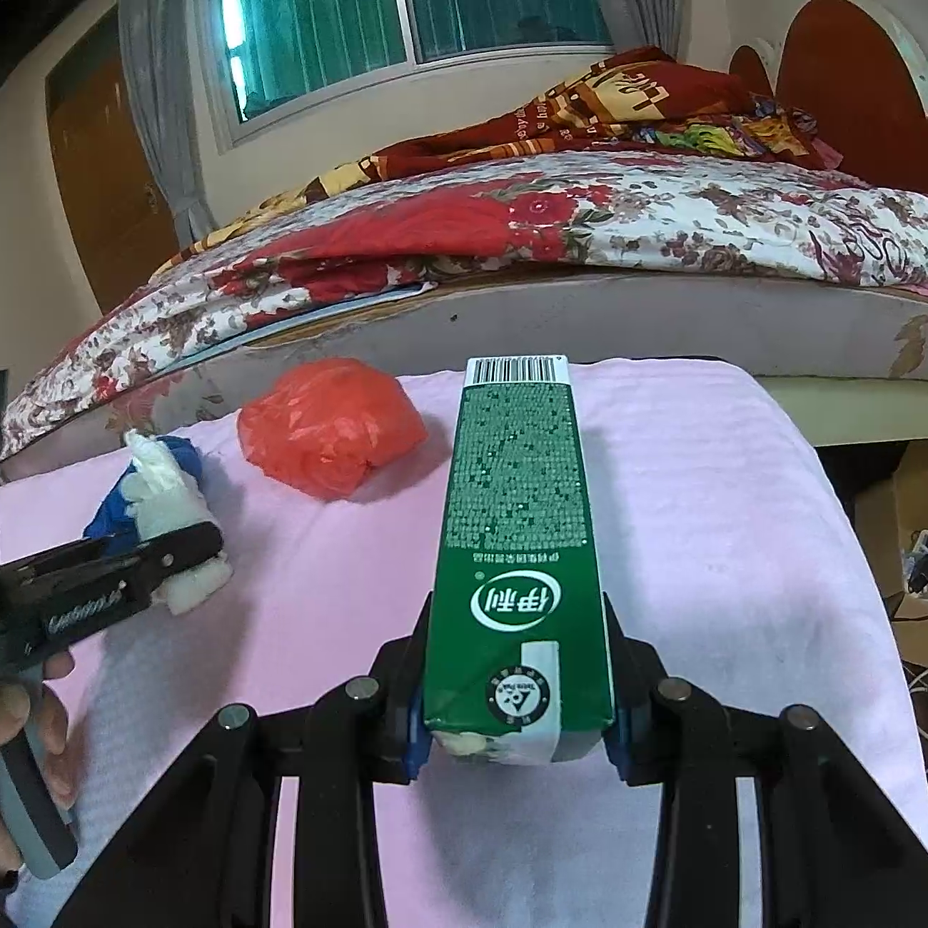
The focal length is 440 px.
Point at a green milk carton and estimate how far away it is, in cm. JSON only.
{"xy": [519, 674], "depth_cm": 8.0}
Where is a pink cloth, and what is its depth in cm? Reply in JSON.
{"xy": [729, 555], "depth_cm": 14.8}
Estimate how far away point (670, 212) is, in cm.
26.4
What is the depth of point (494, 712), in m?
0.07
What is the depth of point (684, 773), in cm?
5.4
